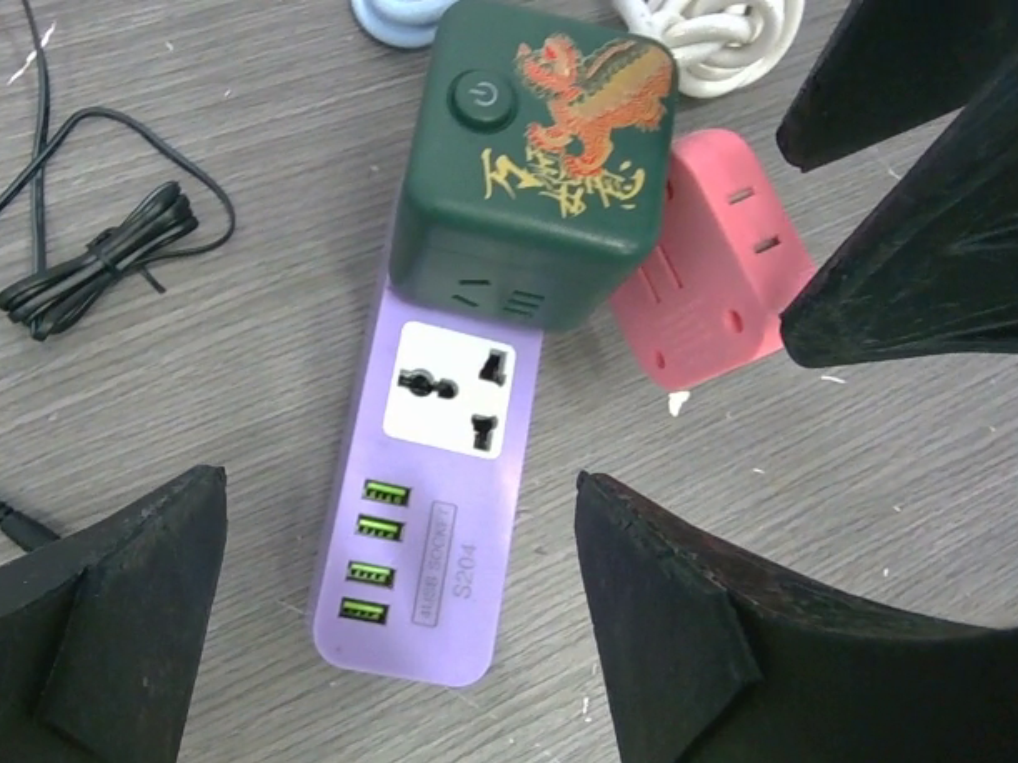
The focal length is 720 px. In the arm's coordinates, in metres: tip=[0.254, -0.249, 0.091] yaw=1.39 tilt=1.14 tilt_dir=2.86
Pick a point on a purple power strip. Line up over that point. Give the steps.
Purple power strip: at (414, 557)
Spot straight below the gripper: (366, 513)
Error right in the image: about 0.012 m
Error up in the image: about -0.011 m
Image right, in the arm's axes = (cos(yaw), sin(yaw)) = (cos(1.39), sin(1.39)) = (0.180, 0.984)
Image up, in the arm's axes = (-sin(yaw), cos(yaw)) = (-0.984, 0.180)
Move = error right * image right + error up * image up = 0.012 * (0.180, 0.984) + (-0.011) * (-0.984, 0.180) = (0.013, 0.010) m
New position = tip + move = (0.254, -0.249) + (0.013, 0.010) = (0.267, -0.239) m
Length of the move = sqrt(0.013^2 + 0.010^2) = 0.016 m
Lined up before the move (within 0.02 m)? 0.016 < 0.02, so yes
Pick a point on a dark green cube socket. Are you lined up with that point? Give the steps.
Dark green cube socket: at (542, 140)
Spot straight below the gripper: (366, 513)
Error right in the image: about 0.026 m
Error up in the image: about 0.072 m
Image right, in the arm's axes = (cos(yaw), sin(yaw)) = (cos(1.39), sin(1.39)) = (0.180, 0.984)
Image up, in the arm's axes = (-sin(yaw), cos(yaw)) = (-0.984, 0.180)
Move = error right * image right + error up * image up = 0.026 * (0.180, 0.984) + 0.072 * (-0.984, 0.180) = (-0.066, 0.039) m
New position = tip + move = (0.254, -0.249) + (-0.066, 0.039) = (0.188, -0.210) m
Length of the move = sqrt((-0.066)^2 + 0.039^2) = 0.077 m
Lined up (within 0.02 m)? 0.077 >= 0.02, so no
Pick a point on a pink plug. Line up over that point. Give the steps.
Pink plug: at (703, 299)
Spot straight below the gripper: (366, 513)
Error right in the image: about 0.075 m
Error up in the image: about 0.048 m
Image right, in the arm's axes = (cos(yaw), sin(yaw)) = (cos(1.39), sin(1.39)) = (0.180, 0.984)
Image up, in the arm's axes = (-sin(yaw), cos(yaw)) = (-0.984, 0.180)
Move = error right * image right + error up * image up = 0.075 * (0.180, 0.984) + 0.048 * (-0.984, 0.180) = (-0.034, 0.082) m
New position = tip + move = (0.254, -0.249) + (-0.034, 0.082) = (0.220, -0.167) m
Length of the move = sqrt((-0.034)^2 + 0.082^2) = 0.089 m
Lined up before the move (within 0.02 m)? 0.089 >= 0.02, so no
